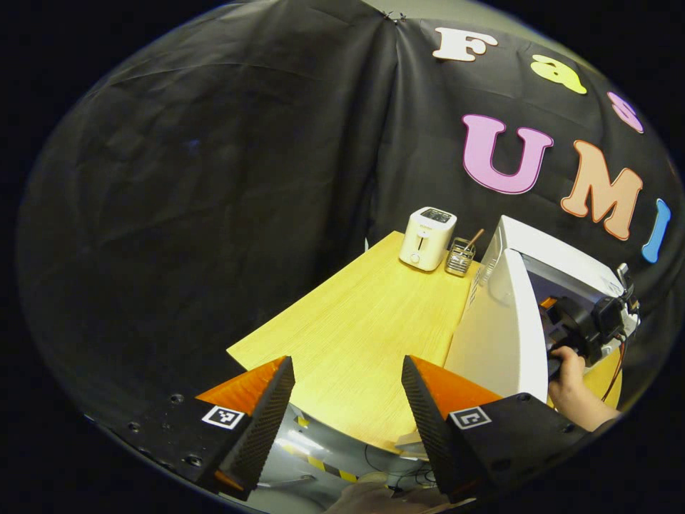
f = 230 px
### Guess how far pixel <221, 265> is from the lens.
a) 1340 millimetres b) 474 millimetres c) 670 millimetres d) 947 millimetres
b) 474 millimetres

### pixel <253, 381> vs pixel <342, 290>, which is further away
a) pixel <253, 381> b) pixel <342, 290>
b) pixel <342, 290>

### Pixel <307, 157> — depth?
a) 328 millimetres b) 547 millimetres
b) 547 millimetres

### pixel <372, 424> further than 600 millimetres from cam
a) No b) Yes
a) No

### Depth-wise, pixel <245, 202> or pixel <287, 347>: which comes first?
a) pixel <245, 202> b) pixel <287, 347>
b) pixel <287, 347>

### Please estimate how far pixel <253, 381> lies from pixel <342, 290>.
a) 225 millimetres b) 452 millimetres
b) 452 millimetres

